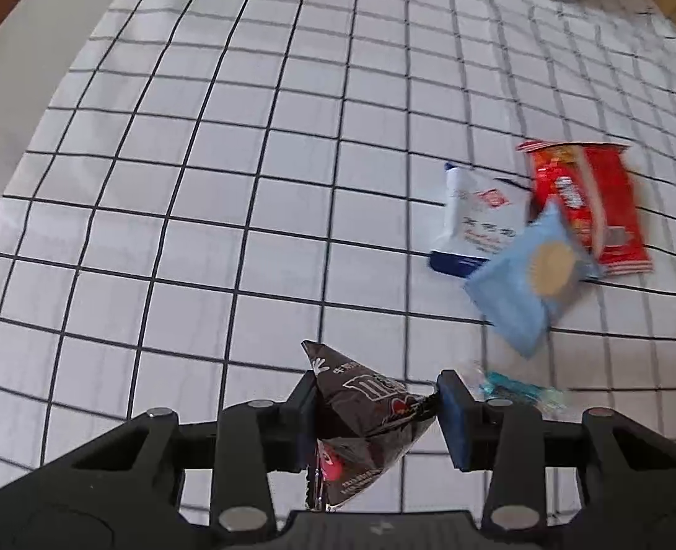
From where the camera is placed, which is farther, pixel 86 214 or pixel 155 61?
pixel 155 61

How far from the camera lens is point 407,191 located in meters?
0.289

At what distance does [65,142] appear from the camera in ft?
0.865

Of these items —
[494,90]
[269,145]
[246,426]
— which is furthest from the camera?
[494,90]

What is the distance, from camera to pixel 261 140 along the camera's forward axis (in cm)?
28.7

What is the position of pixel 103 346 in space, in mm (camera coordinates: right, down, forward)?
(-126, 38, 222)

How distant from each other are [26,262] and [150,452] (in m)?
0.218

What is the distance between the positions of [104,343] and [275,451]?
0.169 metres

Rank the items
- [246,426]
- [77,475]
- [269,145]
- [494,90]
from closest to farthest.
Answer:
1. [77,475]
2. [246,426]
3. [269,145]
4. [494,90]

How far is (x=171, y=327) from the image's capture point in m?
0.232

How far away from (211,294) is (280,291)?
1.49 inches

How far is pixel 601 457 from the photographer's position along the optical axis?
67 millimetres

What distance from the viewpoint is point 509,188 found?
281 mm

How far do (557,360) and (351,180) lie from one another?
0.564 ft

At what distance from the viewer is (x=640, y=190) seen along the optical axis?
33.3 cm

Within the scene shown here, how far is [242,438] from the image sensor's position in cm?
8.4

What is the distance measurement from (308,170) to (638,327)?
254 millimetres

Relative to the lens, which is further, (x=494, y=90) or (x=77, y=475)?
(x=494, y=90)

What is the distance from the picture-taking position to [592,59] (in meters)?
0.400

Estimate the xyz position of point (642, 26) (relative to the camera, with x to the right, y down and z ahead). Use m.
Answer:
(0.416, -0.350, 0.472)

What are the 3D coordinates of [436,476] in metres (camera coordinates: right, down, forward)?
(0.050, 0.106, 0.223)

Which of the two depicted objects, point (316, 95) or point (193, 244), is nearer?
point (193, 244)

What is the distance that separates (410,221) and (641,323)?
18.6cm
